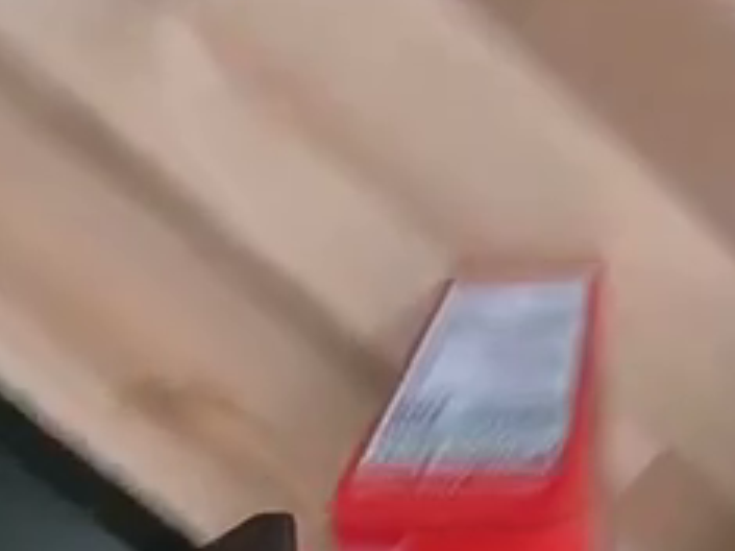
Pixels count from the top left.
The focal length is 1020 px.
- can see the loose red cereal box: yes
